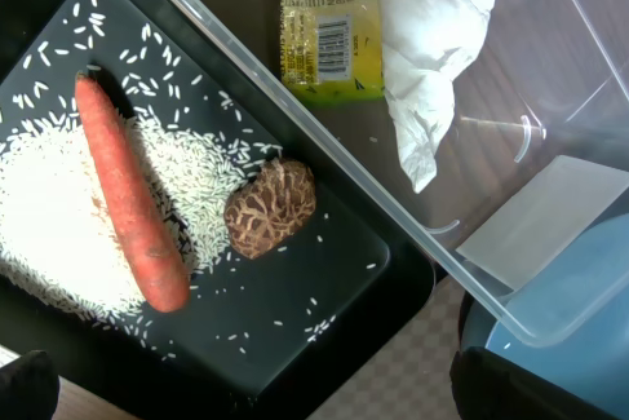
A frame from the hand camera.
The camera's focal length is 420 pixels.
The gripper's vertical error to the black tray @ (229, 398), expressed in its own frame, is 18.0 cm down.
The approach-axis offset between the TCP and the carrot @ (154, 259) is 12.6 cm.
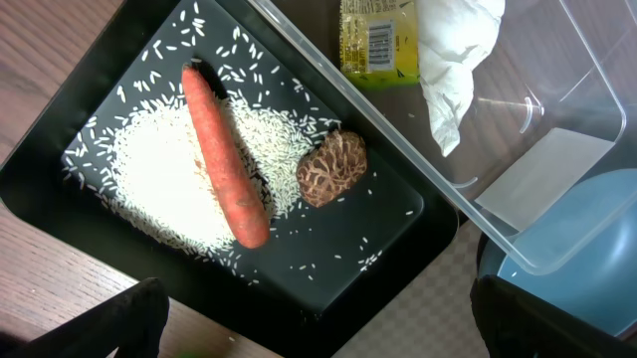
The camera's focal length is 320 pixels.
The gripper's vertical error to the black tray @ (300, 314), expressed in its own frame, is 18.0 cm down.
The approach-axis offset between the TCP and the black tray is 14.9 cm.
